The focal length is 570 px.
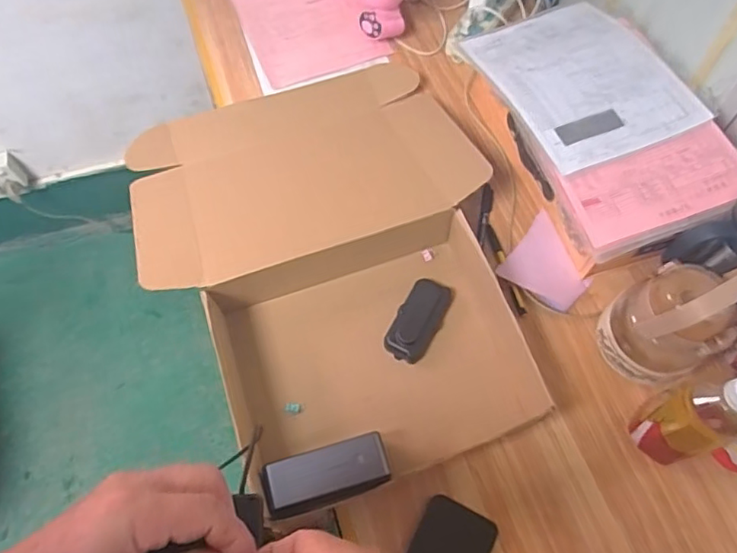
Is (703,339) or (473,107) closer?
(703,339)

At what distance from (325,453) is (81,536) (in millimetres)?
341

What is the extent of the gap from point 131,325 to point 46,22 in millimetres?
697

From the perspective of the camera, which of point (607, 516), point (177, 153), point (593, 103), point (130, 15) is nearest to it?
point (607, 516)

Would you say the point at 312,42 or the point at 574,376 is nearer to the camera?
the point at 574,376

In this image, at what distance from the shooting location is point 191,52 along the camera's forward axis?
1.20 meters

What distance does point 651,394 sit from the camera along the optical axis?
65.8cm

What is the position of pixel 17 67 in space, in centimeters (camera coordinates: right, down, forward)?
(-69.9, -41.7, 112.9)

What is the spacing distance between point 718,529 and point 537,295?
32.3 cm

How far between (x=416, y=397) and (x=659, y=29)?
0.59 metres

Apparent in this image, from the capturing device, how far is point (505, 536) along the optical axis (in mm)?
612

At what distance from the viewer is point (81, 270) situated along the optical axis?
1.49 meters

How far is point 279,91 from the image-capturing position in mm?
889

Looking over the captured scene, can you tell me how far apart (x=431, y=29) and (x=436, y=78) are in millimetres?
107

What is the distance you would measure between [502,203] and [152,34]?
31.73 inches

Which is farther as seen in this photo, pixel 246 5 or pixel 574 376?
pixel 246 5

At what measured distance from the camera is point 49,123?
122.5 cm

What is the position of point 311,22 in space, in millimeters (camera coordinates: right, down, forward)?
(-95, -427, 954)

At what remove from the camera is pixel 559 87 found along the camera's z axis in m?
0.76

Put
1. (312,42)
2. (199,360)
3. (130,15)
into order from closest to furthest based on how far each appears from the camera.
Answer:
(312,42)
(130,15)
(199,360)

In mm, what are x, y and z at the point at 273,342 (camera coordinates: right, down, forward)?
(-119, 83, 710)

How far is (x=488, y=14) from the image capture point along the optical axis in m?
0.89

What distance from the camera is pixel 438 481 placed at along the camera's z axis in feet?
2.06
